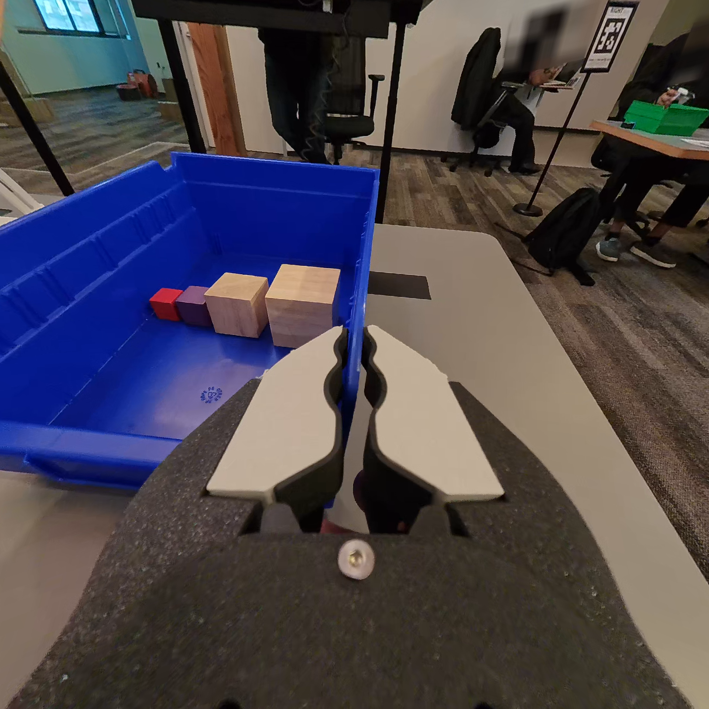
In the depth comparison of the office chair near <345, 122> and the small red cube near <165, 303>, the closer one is the small red cube.
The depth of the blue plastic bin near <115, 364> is 0.23 meters.
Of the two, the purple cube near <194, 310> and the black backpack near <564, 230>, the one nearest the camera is the purple cube.
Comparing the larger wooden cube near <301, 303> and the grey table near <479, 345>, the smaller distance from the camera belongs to the larger wooden cube.
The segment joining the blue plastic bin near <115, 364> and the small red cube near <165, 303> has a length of 0.06 meters.
